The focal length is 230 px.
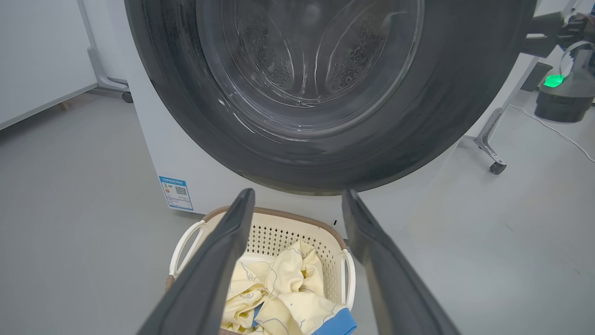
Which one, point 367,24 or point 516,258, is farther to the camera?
point 516,258

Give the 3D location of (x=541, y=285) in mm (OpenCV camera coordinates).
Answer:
(650, 323, 568)

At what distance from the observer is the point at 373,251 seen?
0.074m

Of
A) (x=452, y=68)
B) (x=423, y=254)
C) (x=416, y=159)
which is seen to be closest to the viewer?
(x=452, y=68)

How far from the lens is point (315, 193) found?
451 millimetres

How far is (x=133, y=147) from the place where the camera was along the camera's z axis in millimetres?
819

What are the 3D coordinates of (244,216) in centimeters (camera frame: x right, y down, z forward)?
(-2.1, 2.2, 9.4)

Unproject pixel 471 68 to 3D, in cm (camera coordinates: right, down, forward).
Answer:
(22.1, -12.2, 28.1)

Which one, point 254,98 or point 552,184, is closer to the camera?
point 254,98

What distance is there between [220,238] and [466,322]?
646mm

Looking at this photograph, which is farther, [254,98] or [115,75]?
[115,75]

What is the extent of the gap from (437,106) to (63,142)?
1.157 meters

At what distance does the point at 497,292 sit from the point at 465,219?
23.8cm

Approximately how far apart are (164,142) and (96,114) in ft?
2.692

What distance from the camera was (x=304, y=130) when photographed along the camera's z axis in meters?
0.411

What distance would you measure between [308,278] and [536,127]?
6.581 ft

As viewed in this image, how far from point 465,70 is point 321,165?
0.792 ft

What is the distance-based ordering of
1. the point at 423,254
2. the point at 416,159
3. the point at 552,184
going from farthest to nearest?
the point at 552,184 → the point at 423,254 → the point at 416,159

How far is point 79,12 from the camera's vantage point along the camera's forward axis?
900 millimetres

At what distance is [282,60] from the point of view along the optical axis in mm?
387

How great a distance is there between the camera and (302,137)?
397mm

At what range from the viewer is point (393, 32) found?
0.309 meters

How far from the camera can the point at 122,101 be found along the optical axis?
1.090m
